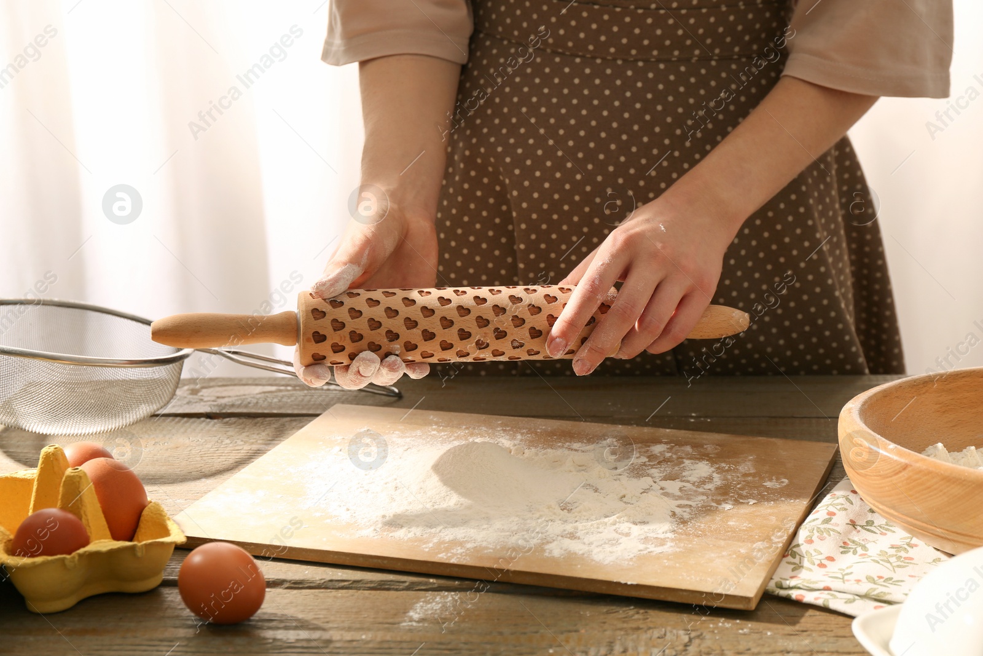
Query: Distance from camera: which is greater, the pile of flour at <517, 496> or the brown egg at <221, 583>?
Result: The pile of flour is deeper.
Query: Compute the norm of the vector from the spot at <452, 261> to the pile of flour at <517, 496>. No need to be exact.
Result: roughly 0.41 meters
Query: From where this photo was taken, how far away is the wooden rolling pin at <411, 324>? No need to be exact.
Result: It's about 0.77 meters away.
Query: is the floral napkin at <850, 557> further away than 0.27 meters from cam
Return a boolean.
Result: true
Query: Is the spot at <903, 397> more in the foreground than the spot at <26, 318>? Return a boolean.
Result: true
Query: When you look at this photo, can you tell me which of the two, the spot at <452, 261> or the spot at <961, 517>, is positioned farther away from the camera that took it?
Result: The spot at <452, 261> is more distant.
